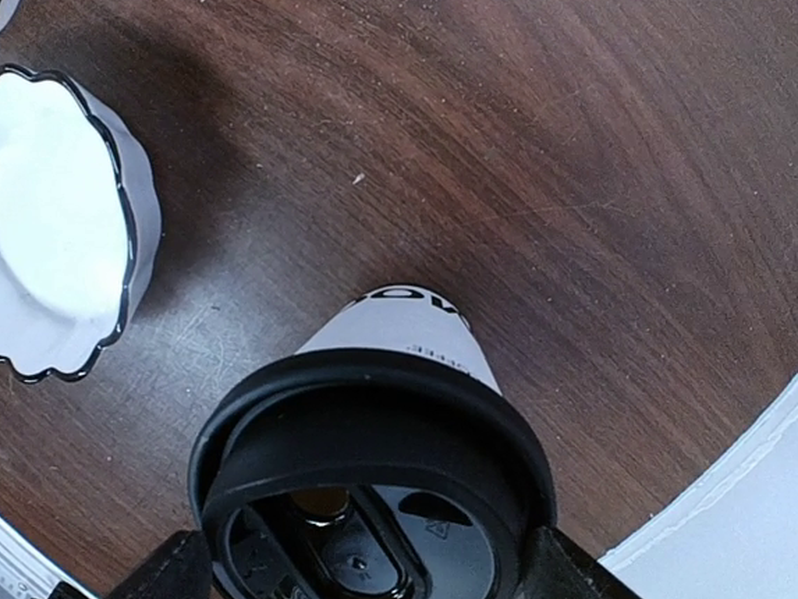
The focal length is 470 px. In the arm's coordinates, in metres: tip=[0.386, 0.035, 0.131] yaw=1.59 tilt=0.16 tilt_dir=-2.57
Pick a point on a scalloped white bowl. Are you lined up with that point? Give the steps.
Scalloped white bowl: pixel (43, 212)
Where the gripper would land: (366, 562)
Gap right in the image ≈ -0.167 m
Gap up in the image ≈ 0.074 m
Image right, in the arm's axes = (cos(yaw), sin(yaw)) = (cos(1.59), sin(1.59)) = (-0.019, 1.000)
Image up, in the arm's axes = (-sin(yaw), cos(yaw)) = (-1.000, -0.019)
Move = gap right * image right + gap up * image up = -0.167 * (-0.019, 1.000) + 0.074 * (-1.000, -0.019) = (-0.071, -0.168) m
New position = tip + move = (0.386, 0.035) + (-0.071, -0.168) = (0.315, -0.133) m
Distance to move = sqrt((-0.071)^2 + (-0.168)^2) = 0.182 m
Lined up (within 0.02 m)? 0.182 >= 0.02, so no
